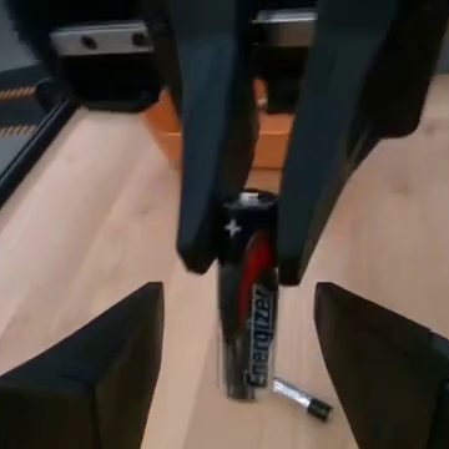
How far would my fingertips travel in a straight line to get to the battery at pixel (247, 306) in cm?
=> Around 1.5 cm.
